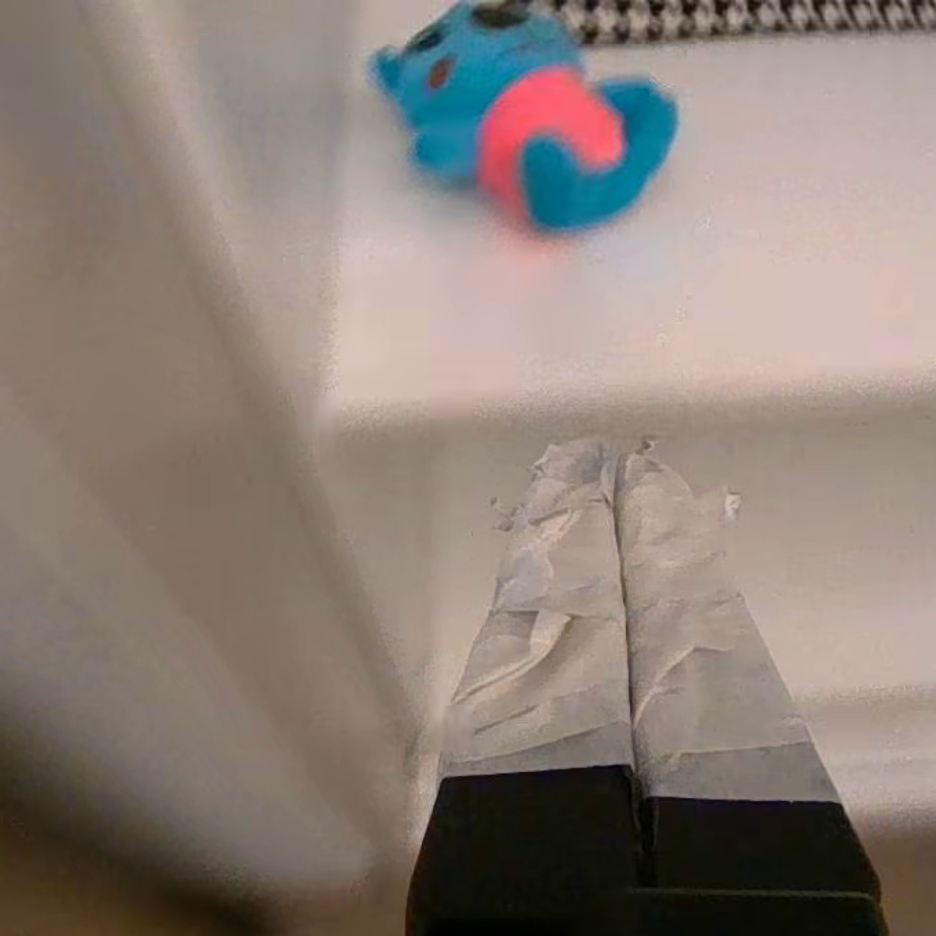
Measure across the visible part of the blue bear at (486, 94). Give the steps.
Real size: about 17.3 cm
Edges: (394, 48), (650, 178)
Size in the image = sqrt((650 - 394)^2 + (178 - 48)^2) = 287 px
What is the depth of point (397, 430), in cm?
45.3
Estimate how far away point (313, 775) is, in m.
0.54
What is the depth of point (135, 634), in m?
0.36
